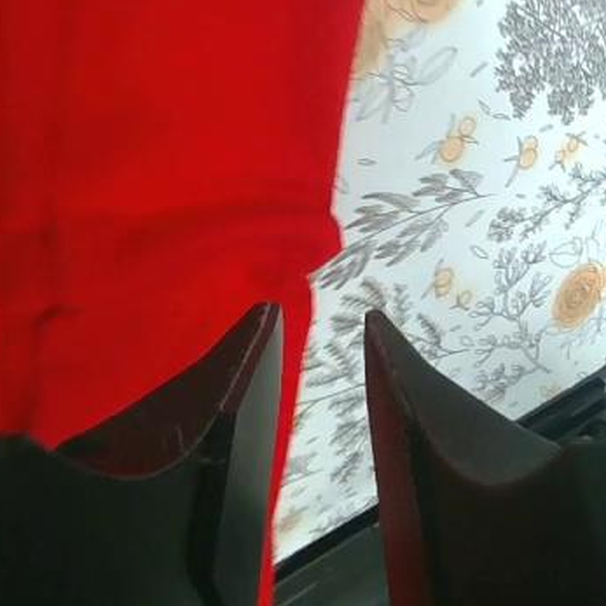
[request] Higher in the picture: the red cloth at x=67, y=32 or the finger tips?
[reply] In the picture, the red cloth at x=67, y=32 appears higher than the finger tips.
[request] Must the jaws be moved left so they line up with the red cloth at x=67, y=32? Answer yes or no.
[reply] Yes
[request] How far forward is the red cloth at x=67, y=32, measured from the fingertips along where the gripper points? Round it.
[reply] Around 8 cm to go.
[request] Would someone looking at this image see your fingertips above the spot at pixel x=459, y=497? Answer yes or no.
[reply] Yes.
